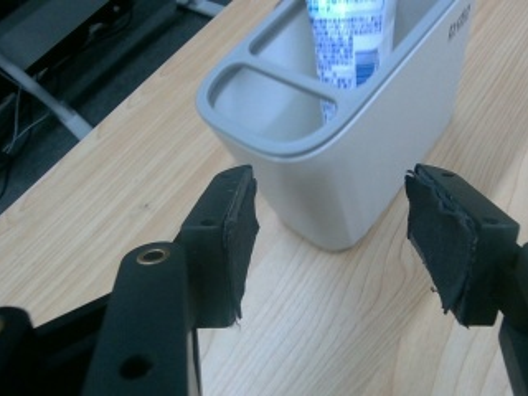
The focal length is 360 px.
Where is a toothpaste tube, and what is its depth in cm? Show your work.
Location: (350, 22)
Endpoints: (315, 44), (391, 44)
Span in the image = 391 - 315 = 76 px
True span ≈ 3.7 cm
Depth = focal length * true span / span in the image = 360 * 3.7 / 76 = 17.5 cm
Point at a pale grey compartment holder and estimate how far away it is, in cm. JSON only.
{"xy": [330, 165], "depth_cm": 14.5}
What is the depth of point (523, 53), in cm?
27.3
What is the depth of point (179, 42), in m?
1.560
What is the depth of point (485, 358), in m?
0.183
